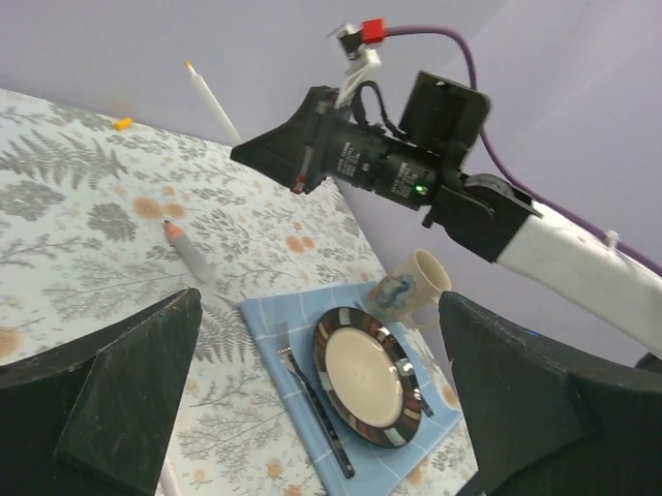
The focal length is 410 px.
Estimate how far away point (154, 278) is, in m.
0.50
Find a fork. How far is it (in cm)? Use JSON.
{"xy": [286, 353], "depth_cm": 55.3}
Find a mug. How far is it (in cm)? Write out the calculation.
Position in the image: (415, 284)
Edges: (388, 323), (443, 268)
Apparent size = sqrt((443 - 388)**2 + (323 - 268)**2) = 78 px
Actual size ~ 14.1 cm
Distance = focal length * actual size / apparent size = 410 * 14.1 / 78 = 74.1 cm
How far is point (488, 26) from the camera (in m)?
0.81
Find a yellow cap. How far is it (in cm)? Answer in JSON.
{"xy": [127, 121], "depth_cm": 61.8}
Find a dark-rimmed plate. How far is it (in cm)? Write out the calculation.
Position in the image: (364, 367)
Edges: (332, 310), (404, 445)
Apparent size = sqrt((404 - 332)**2 + (445 - 310)**2) = 153 px
Actual size ~ 22.0 cm
Distance = focal length * actual size / apparent size = 410 * 22.0 / 153 = 59.0 cm
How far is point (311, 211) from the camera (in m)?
0.84
